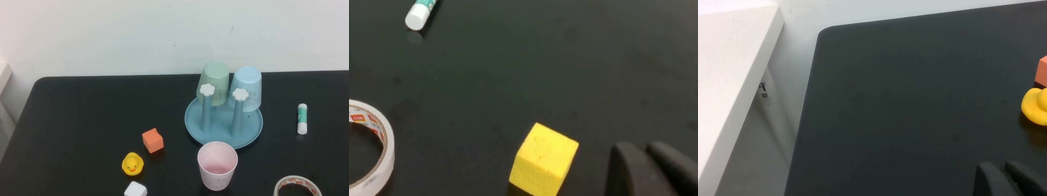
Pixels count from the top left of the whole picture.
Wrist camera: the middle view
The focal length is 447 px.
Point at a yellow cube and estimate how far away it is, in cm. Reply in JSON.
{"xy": [543, 163], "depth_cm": 33.3}
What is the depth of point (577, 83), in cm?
45.4
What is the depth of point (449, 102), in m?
0.419
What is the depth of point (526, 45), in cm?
49.2
